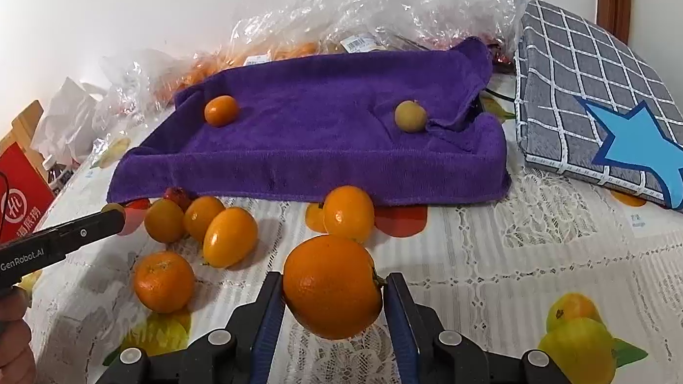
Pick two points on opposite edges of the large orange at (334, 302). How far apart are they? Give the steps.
Actual size ≈ 3.9 cm
Edge pixels: (316, 237), (344, 338)
Size in pixels = √((344 - 316)² + (338 - 237)²) = 105 px
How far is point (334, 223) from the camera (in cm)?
17.5
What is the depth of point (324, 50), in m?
0.38
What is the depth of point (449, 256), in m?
0.17
